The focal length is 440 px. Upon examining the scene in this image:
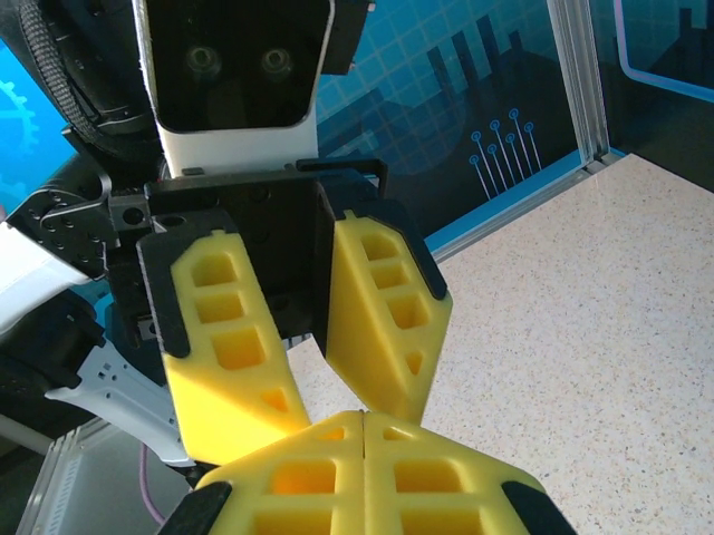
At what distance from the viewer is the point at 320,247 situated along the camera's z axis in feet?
0.490

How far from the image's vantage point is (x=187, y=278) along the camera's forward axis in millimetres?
106

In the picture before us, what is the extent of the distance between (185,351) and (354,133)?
26.24 inches

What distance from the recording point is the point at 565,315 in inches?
23.29

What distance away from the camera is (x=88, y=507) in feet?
2.595

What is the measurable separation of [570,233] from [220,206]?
666 millimetres

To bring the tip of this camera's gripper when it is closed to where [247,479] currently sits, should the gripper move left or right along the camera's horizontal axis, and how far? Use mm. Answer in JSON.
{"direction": "left", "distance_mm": 18}

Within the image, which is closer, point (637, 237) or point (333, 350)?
point (333, 350)

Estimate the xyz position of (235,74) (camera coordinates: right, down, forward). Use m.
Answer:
(-0.032, -0.052, 0.113)

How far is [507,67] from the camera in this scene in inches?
27.73

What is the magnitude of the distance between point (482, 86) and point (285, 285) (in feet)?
2.214

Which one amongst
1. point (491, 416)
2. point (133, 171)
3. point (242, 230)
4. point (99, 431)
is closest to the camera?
point (242, 230)

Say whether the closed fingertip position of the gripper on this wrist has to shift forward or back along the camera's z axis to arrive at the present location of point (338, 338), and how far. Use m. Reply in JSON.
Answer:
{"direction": "forward", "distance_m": 0.051}

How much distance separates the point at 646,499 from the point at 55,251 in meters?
0.538

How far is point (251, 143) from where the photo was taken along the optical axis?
0.451 feet

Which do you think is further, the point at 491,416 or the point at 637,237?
the point at 637,237

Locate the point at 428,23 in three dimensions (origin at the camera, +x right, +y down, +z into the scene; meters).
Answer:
(0.104, -0.368, 0.643)

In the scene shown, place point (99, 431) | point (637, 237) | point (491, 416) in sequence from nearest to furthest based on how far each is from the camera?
point (491, 416)
point (637, 237)
point (99, 431)

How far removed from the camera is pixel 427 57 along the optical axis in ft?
2.197

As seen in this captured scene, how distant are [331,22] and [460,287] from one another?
2.098ft

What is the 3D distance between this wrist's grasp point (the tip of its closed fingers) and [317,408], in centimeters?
62.8

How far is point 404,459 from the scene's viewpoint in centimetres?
7.0

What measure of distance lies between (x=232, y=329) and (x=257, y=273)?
0.182 ft

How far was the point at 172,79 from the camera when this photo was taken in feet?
0.360

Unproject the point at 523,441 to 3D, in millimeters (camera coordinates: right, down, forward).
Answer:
(193, 199, 508)

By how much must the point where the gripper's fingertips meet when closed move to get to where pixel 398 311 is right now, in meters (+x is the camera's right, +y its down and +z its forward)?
(0.010, -0.024, 0.028)
